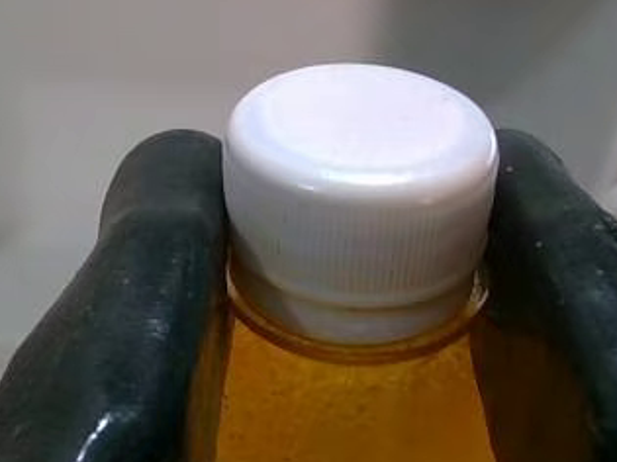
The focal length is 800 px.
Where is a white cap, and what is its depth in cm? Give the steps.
Position in the image: (357, 163)
Opposite edges: (228, 204), (490, 204)
Apparent size = 490 − 228 = 262 px
Actual size ≈ 2.6 cm
Depth = focal length × actual size / apparent size = 800 × 2.6 / 262 = 7.9 cm
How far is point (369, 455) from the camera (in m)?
0.087
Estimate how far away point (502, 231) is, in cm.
8.0
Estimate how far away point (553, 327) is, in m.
0.067
